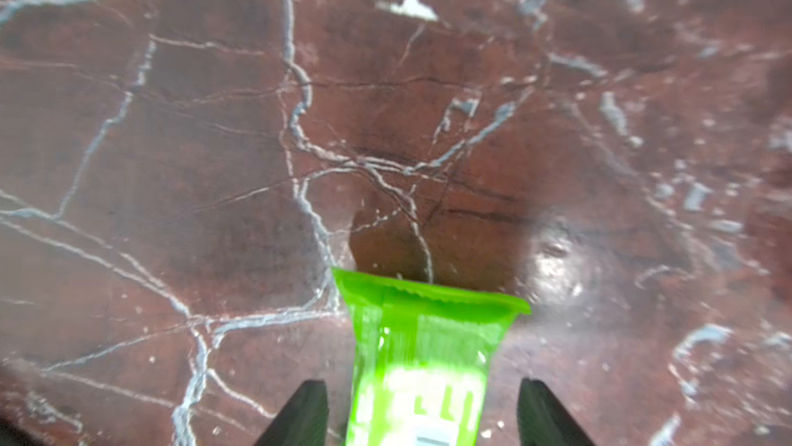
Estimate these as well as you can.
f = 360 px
**Question:** How far am I from the green packet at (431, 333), measured at the fingertips (inches)? Number only.
**Answer:** 0.6

